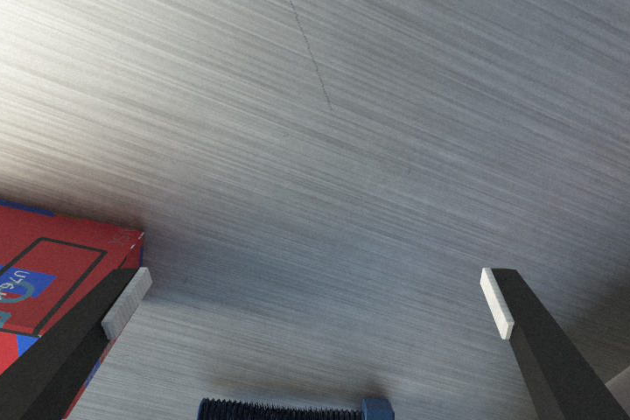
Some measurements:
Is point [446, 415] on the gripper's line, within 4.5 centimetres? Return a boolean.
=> false
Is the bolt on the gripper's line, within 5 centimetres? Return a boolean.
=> false
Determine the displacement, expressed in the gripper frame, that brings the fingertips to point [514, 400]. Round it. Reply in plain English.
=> Point [514, 400] is 8 centimetres right, 9 centimetres down and 3 centimetres forward.
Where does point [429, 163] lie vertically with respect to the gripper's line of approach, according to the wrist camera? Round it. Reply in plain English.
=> Offset is 2 centimetres up.
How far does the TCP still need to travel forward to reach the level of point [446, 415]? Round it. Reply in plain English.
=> Point [446, 415] is 3 centimetres ahead.
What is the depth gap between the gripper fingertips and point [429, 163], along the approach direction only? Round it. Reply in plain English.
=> Approximately 3 centimetres.
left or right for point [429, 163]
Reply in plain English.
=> It's right for point [429, 163].
